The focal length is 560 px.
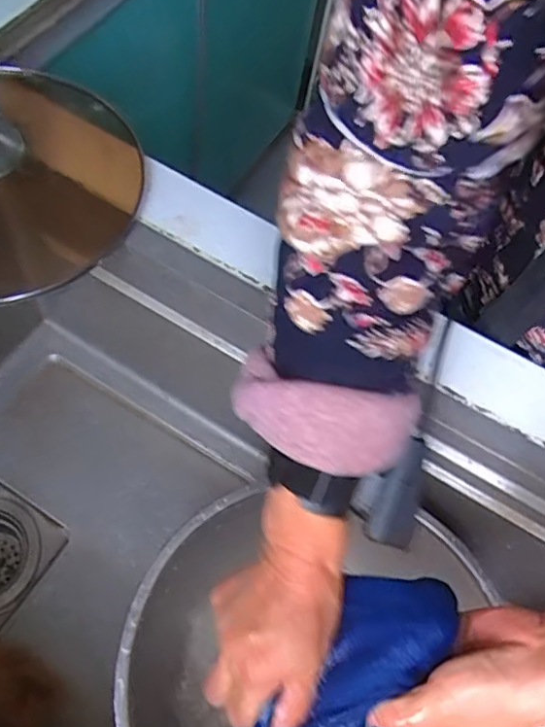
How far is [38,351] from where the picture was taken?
0.614 meters

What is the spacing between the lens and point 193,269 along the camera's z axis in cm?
43.9

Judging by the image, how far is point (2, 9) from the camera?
63.3 centimetres

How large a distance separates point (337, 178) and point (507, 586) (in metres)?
0.416

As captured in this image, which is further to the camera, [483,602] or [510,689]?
[483,602]

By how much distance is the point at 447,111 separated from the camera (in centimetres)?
22.3

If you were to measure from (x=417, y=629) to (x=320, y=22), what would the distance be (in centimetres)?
140.9

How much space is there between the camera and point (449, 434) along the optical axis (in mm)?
405

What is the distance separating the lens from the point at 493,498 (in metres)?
0.436

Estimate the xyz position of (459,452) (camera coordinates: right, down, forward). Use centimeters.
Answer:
(13.2, 6.6, 41.1)

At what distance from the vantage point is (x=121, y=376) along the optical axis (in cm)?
59.9

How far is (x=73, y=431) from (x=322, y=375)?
371 millimetres

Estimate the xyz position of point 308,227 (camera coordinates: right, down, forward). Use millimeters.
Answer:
(16, -63, 278)

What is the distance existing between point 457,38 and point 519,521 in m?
0.349

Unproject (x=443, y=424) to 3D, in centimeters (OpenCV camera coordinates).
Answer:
(11.7, 4.4, 40.1)

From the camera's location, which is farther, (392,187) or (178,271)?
(178,271)

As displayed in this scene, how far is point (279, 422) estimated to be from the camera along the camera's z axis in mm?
316

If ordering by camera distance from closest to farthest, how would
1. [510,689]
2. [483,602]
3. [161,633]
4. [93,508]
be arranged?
[510,689] → [483,602] → [161,633] → [93,508]

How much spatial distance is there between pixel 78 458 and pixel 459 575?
0.380 metres

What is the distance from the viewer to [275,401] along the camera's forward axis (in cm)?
31.3

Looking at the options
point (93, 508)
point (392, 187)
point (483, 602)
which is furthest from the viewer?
point (93, 508)

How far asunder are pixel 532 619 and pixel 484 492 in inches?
5.23

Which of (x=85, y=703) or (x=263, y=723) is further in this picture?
(x=85, y=703)
